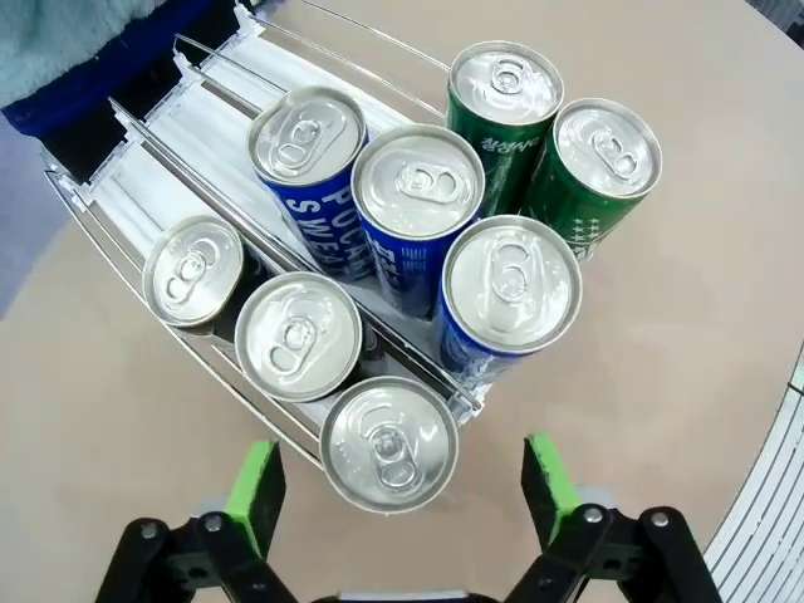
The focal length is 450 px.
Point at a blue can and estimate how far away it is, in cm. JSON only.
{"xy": [417, 179], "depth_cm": 17.0}
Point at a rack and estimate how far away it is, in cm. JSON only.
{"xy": [171, 172], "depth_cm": 33.2}
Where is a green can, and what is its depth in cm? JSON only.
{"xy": [504, 88], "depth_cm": 17.9}
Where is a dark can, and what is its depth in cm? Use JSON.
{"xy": [202, 273], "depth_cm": 18.1}
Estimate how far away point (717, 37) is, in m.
0.371
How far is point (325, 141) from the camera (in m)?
0.178
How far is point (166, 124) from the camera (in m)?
0.342
